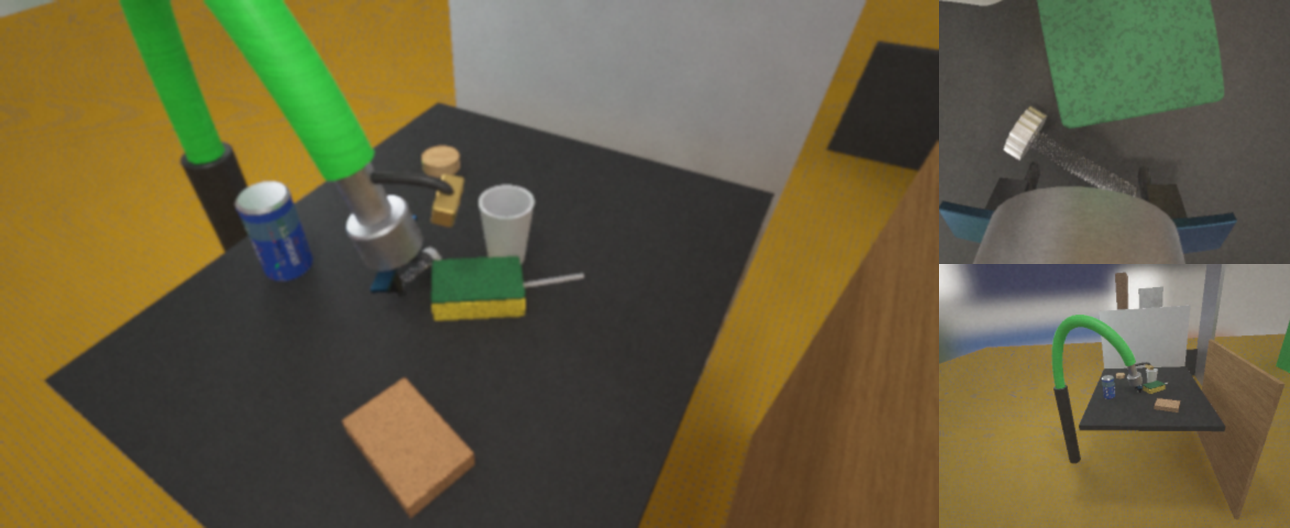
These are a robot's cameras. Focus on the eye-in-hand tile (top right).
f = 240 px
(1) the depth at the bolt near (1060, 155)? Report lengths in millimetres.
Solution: Looks like 126 millimetres.
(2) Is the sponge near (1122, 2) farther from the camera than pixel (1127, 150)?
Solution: No.
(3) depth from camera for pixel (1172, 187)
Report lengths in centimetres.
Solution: Roughly 11.7 centimetres from the viewpoint.
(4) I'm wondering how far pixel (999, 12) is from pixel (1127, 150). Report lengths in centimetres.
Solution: The distance is about 11.3 centimetres.
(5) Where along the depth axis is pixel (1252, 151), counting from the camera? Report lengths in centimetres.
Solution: Its depth is about 14.8 centimetres.
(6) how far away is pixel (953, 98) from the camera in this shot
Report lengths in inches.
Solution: It's 5.2 inches away.
